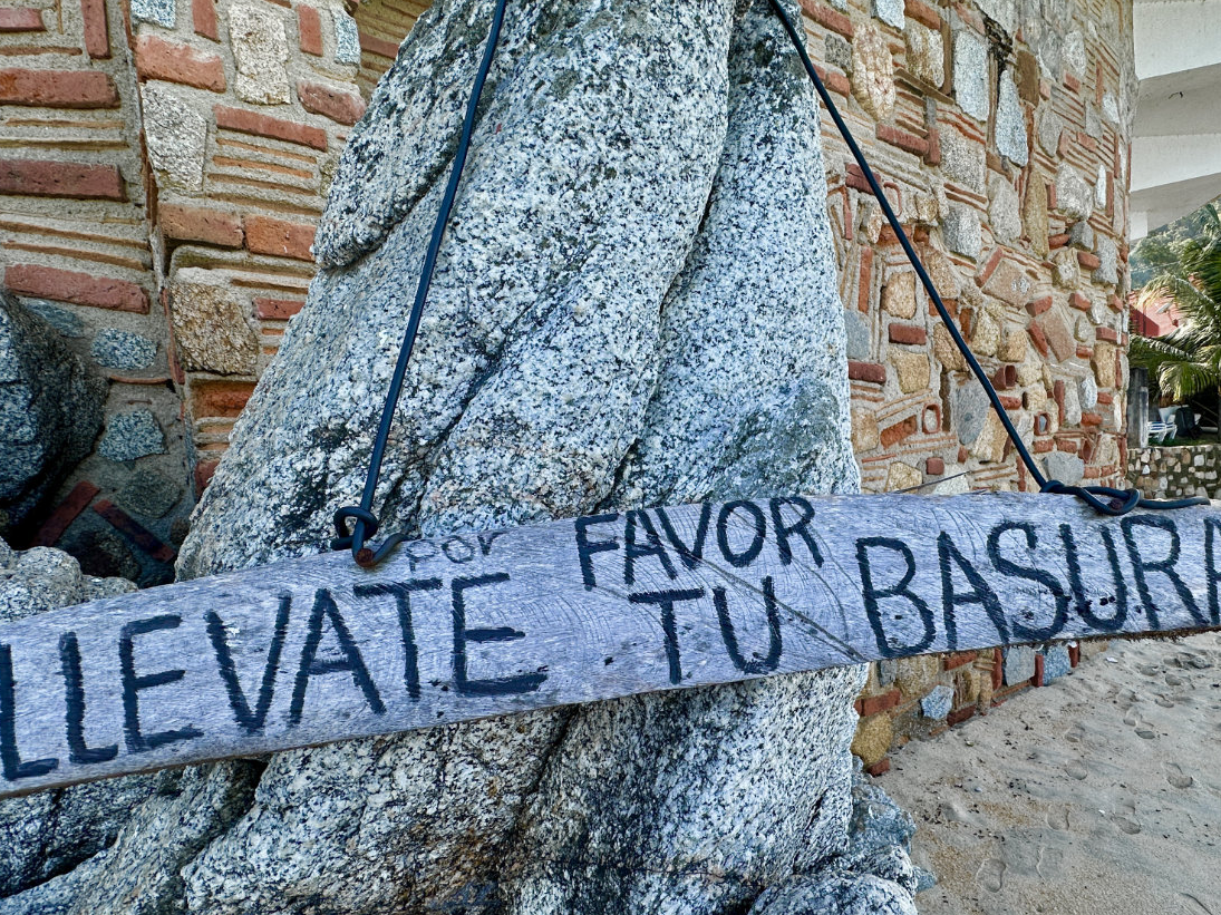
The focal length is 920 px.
### Compute the depth of the stone block in wall seen at (174, 138) in camera coordinates.
[1] 1.3 meters [2] 0.4 meters [3] 0.7 meters [4] 0.2 meters
1

